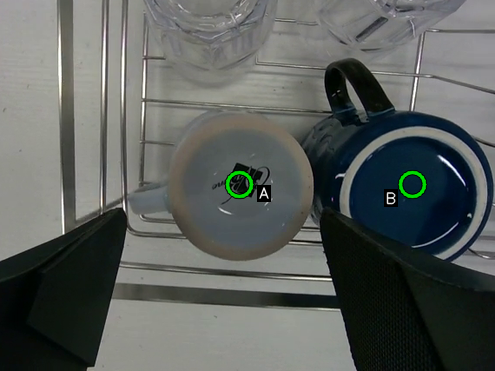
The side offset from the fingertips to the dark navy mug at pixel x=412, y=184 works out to 0.092 m to the right.
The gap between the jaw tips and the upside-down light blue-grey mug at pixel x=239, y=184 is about 0.014 m.
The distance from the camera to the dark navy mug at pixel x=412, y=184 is 0.164 m.
